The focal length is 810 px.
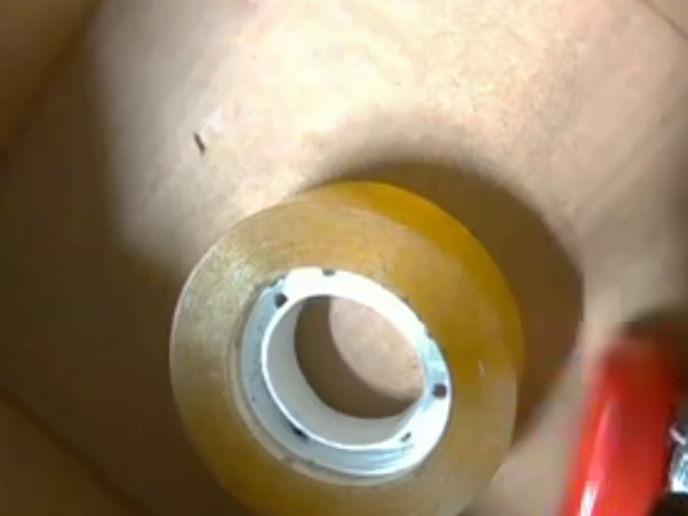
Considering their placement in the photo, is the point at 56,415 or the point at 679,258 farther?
the point at 56,415

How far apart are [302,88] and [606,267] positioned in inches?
2.26

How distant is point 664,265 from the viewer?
12.5 centimetres

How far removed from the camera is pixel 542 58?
0.123m

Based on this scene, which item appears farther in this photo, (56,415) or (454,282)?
(56,415)

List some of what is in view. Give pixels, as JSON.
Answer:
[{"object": "yellowish clear tape roll", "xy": [467, 315]}]

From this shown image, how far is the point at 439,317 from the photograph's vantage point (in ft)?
0.392

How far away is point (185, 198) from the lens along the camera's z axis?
0.145 m

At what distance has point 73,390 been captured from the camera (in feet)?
0.526

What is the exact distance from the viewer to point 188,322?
0.133 meters

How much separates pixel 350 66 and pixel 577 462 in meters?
0.075

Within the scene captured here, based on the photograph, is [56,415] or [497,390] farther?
[56,415]

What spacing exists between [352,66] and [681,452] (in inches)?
3.22

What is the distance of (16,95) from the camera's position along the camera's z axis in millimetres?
143

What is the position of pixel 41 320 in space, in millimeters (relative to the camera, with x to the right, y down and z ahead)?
(-57, 12, 159)

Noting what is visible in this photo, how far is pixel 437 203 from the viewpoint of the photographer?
0.435 ft

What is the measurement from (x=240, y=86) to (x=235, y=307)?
0.037 m

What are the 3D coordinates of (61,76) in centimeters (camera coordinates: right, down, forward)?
(-4.9, -3.1, 14.6)
